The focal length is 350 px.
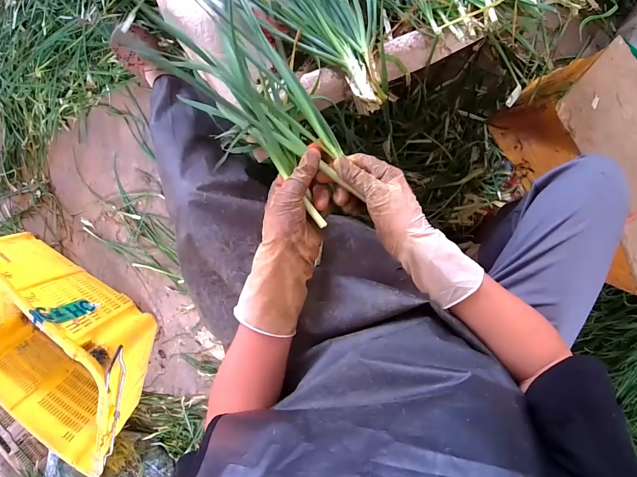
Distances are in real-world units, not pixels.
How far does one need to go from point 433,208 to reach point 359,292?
367 millimetres

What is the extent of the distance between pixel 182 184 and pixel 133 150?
0.522 meters

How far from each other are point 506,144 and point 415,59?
0.436 meters

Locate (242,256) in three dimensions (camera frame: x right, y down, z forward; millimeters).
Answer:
(-94, 22, 427)

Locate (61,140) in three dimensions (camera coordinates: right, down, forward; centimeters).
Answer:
(-79.0, -28.6, 81.6)

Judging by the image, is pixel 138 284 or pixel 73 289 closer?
pixel 73 289

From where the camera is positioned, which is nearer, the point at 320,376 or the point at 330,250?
the point at 320,376

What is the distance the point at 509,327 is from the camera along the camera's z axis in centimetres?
31.9

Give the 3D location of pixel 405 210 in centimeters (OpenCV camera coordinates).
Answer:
(8.5, -2.7, 33.3)

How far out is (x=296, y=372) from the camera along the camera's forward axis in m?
0.412

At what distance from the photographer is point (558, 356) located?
314mm

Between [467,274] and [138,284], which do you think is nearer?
[467,274]

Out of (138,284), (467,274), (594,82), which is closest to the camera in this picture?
(467,274)

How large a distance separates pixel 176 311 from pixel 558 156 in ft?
3.267

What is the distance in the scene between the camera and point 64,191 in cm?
84.6

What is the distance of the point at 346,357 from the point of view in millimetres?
325

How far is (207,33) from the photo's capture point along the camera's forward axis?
0.393 m

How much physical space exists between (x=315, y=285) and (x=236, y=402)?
168mm

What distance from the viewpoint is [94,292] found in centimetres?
79.7

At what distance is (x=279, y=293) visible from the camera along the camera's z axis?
14.12 inches

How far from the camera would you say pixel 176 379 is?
3.081 ft

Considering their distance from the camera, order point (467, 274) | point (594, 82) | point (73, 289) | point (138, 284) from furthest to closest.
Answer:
point (138, 284) > point (73, 289) > point (594, 82) > point (467, 274)

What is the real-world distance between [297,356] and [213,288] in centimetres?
14.4
